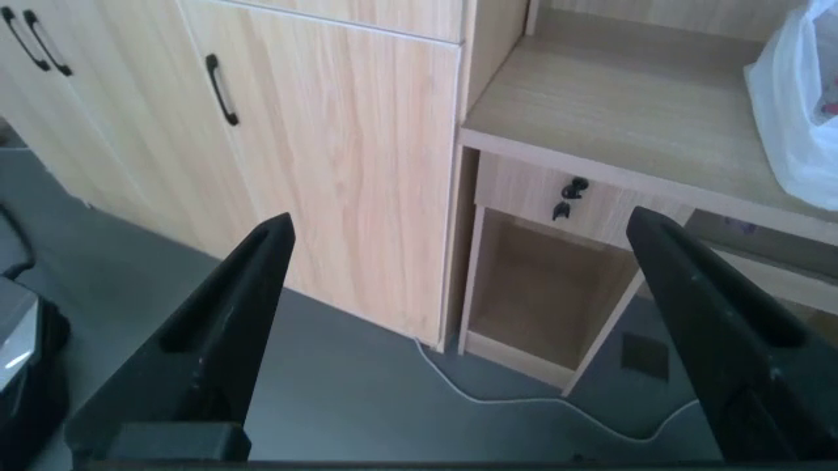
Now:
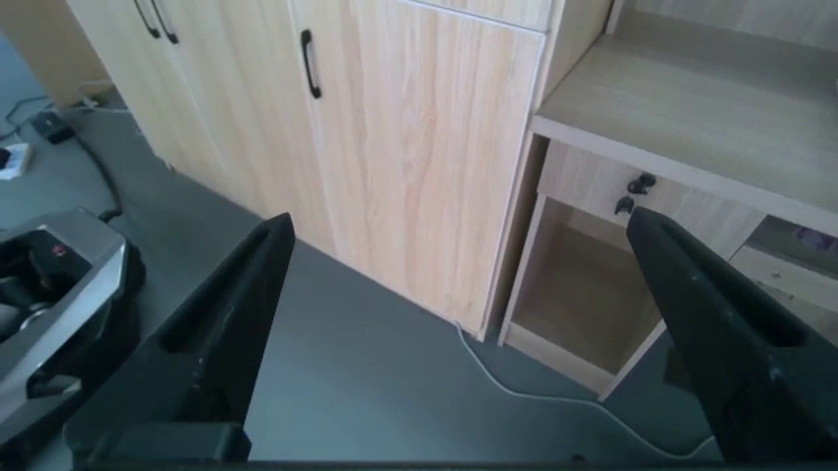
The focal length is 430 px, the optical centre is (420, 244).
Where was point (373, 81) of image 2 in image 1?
[291, 104]
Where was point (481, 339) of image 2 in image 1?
[441, 350]
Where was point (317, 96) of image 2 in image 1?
[234, 123]
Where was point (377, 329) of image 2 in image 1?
[333, 354]
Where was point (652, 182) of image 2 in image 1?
[585, 186]
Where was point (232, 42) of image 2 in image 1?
[132, 71]
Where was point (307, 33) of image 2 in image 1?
[212, 58]
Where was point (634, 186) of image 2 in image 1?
[568, 191]
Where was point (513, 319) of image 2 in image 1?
[470, 328]
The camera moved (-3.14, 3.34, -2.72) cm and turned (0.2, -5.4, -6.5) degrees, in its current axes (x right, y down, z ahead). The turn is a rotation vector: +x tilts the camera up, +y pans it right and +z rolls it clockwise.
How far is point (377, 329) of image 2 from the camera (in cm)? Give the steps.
In image 1: (333, 354)
Lens distortion: small
With the camera's turn undone = (333, 354) rotated by (-0.2, 5.4, 6.5) degrees = (363, 346)
Parallax in y = 346 - 329 = 17 px
Pixels from centre = 346 - 244 = 102 px
Depth = (focal length * move down - pixels from centre * move ahead) / parallax = (430 * 3.34 - 102 * (-2.72)) / 17 = (1436.2 - (-277.44)) / 17 = 1713.64 / 17 = 100.8 cm
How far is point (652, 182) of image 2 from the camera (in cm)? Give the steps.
In image 1: (585, 186)
Lens distortion: small
With the camera's turn undone = (585, 186) rotated by (-0.2, 5.4, 6.5) degrees = (639, 207)
Parallax in y = 207 - 182 = 25 px
Pixels from centre = 207 - 244 = -37 px
Depth = (focal length * move down - pixels from centre * move ahead) / parallax = (430 * 3.34 - (-37) * (-2.72)) / 25 = (1436.2 - 100.64) / 25 = 1335.56 / 25 = 53.4 cm
